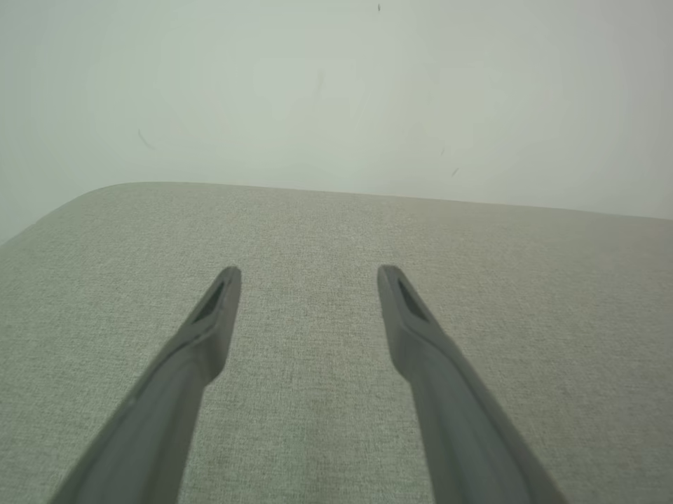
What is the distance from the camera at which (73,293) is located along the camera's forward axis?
25.5 cm

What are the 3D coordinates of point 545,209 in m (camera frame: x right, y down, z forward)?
(0.303, -0.062, 0.517)

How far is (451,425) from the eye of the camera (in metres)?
0.065

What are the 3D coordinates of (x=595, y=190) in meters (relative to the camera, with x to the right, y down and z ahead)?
(0.512, -0.123, 0.707)

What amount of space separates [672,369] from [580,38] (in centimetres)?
56.3

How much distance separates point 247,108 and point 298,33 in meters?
0.145

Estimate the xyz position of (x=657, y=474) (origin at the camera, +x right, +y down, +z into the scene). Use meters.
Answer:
(0.185, 0.128, 0.193)

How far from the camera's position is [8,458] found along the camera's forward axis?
6.03 inches

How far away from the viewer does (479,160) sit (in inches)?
26.25

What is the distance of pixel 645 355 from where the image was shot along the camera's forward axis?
0.260 meters

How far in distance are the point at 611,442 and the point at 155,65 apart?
0.731m

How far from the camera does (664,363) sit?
0.842 feet

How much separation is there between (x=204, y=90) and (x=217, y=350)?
2.032 ft

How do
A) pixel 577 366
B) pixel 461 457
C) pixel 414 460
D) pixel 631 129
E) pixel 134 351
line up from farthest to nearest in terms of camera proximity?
pixel 631 129 > pixel 577 366 > pixel 134 351 > pixel 414 460 > pixel 461 457

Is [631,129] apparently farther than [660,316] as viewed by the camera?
Yes

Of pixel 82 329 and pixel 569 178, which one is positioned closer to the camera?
pixel 82 329

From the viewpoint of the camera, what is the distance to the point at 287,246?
33.2cm

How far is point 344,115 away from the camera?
0.615 meters

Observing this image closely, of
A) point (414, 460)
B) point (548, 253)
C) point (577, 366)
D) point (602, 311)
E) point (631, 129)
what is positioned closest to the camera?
point (414, 460)

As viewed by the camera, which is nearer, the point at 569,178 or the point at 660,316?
the point at 660,316

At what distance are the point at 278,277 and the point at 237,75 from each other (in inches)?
17.57

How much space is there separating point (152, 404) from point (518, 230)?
0.442 meters

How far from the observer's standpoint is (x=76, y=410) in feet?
0.586
